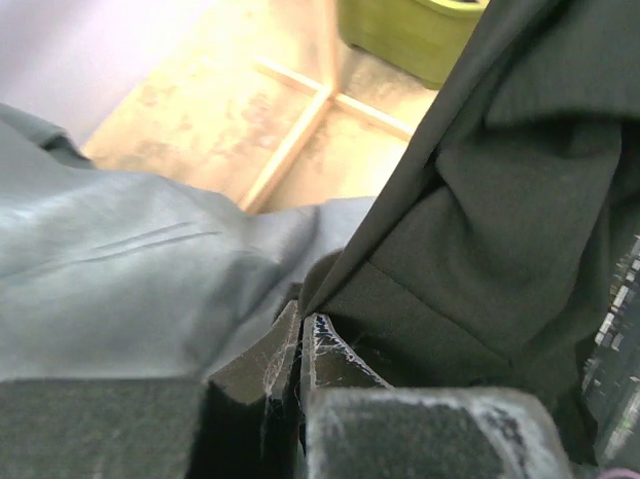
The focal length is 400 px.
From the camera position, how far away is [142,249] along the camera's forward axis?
0.259 meters

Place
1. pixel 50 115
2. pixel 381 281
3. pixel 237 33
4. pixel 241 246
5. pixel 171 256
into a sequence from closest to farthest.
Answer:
pixel 381 281, pixel 171 256, pixel 241 246, pixel 50 115, pixel 237 33

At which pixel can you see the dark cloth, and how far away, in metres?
[508, 228], 0.154 metres

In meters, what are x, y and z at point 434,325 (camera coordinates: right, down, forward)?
(0.049, 0.036, 0.168)

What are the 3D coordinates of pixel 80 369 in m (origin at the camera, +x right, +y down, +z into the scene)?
(-0.115, 0.063, 0.192)

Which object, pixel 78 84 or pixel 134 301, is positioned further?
pixel 78 84

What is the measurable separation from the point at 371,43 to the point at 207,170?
298mm

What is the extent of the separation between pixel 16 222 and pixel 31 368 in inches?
2.86

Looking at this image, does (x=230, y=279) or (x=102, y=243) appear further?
(x=230, y=279)

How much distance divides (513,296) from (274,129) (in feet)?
1.609

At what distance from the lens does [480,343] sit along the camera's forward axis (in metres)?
0.166

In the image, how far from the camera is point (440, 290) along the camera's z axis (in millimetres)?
166

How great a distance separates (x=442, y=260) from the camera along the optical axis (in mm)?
166

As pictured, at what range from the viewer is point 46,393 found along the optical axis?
33 mm

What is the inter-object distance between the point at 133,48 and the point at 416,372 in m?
0.647

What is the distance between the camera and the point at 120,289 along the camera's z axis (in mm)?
234

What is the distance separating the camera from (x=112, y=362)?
0.210 meters

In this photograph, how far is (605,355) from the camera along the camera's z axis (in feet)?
1.501
